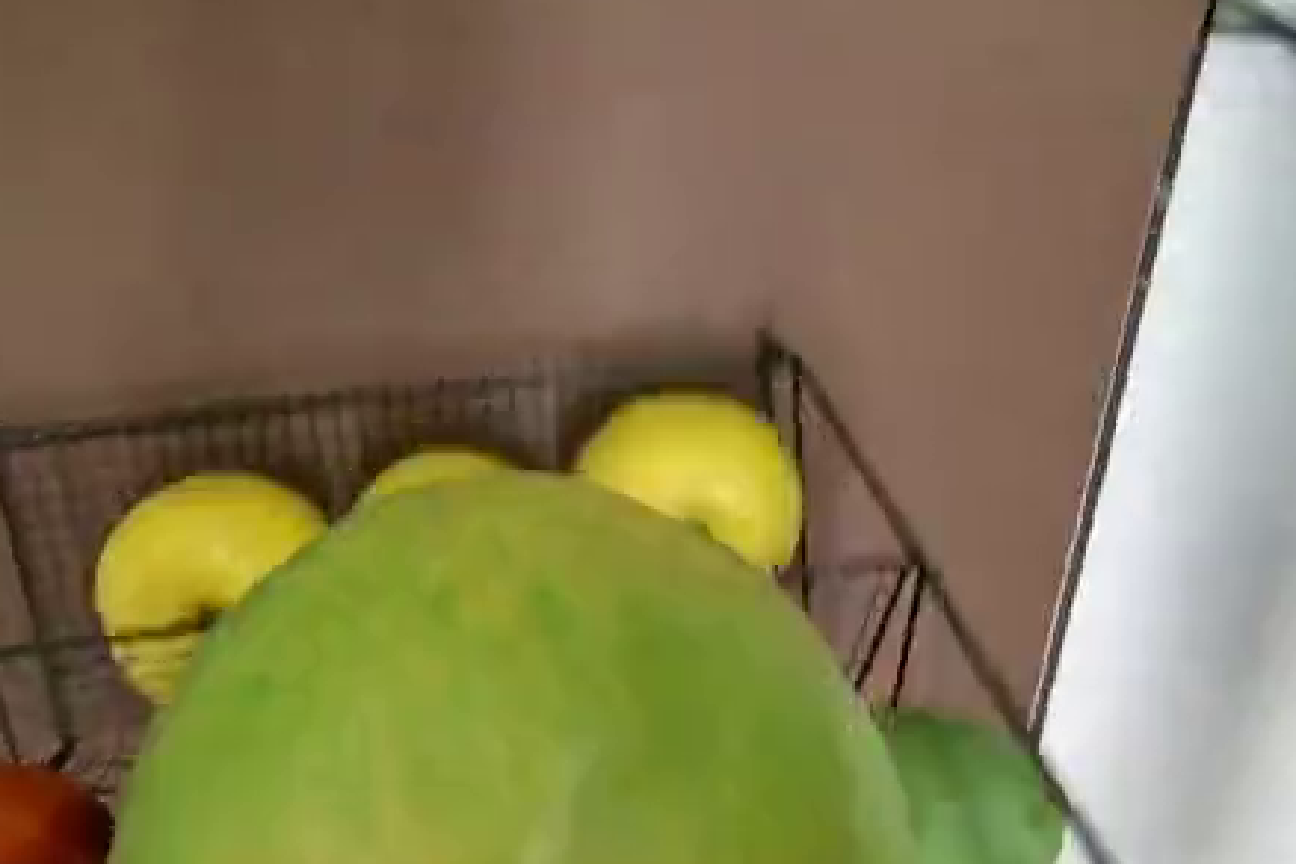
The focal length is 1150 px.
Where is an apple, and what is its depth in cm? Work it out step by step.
Position in the image: (687, 451)
Opposite edges: (612, 415), (800, 510)
Apparent size = √((800 − 612)² + (510 − 415)²) = 211 px
Real size ≈ 9.5 cm
Distance from the camera = focal length × real size ÷ apparent size = 1150 × 9.5 ÷ 211 = 51.8 cm
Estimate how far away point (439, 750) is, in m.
0.090
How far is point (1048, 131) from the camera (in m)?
0.575
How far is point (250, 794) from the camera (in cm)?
9.2
